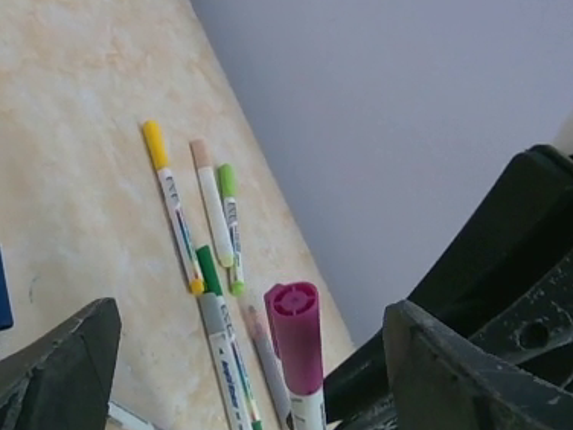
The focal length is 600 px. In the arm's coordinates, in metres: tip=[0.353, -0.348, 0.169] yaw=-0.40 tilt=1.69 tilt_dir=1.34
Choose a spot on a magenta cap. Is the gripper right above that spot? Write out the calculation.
Magenta cap: pixel (290, 304)
Going straight down, the gripper lands at: (252, 314)
Offset right in the image ~ -0.001 m
Offset up in the image ~ -0.004 m
Image right, in the arm's axes = (cos(yaw), sin(yaw)) = (cos(-0.40), sin(-0.40)) = (0.921, -0.389)
Image up, in the arm's axes = (-sin(yaw), cos(yaw)) = (0.389, 0.921)
Move = offset right * image right + offset up * image up = -0.001 * (0.921, -0.389) + (-0.004) * (0.389, 0.921) = (-0.002, -0.003) m
Goal = tip + move = (0.353, -0.348) + (-0.002, -0.003) = (0.351, -0.351) m
Distance to move = sqrt((-0.002)**2 + (-0.003)**2) = 0.004 m
Lined up (within 0.02 m)? 0.004 < 0.02, so yes
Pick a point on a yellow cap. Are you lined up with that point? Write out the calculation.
Yellow cap: pixel (151, 130)
Going straight down, the gripper lands at: (252, 314)
Offset right in the image ~ 0.040 m (measured parallel to the ground, though from here the point appears left of the landing spot)
Offset up in the image ~ 0.310 m
Image right, in the arm's axes = (cos(yaw), sin(yaw)) = (cos(-0.40), sin(-0.40)) = (0.921, -0.389)
Image up, in the arm's axes = (-sin(yaw), cos(yaw)) = (0.389, 0.921)
Move = offset right * image right + offset up * image up = 0.040 * (0.921, -0.389) + 0.310 * (0.389, 0.921) = (0.157, 0.270) m
Goal = tip + move = (0.353, -0.348) + (0.157, 0.270) = (0.510, -0.078) m
Distance to move = sqrt(0.157**2 + 0.270**2) = 0.312 m
Lined up (within 0.02 m)? 0.312 >= 0.02, so no
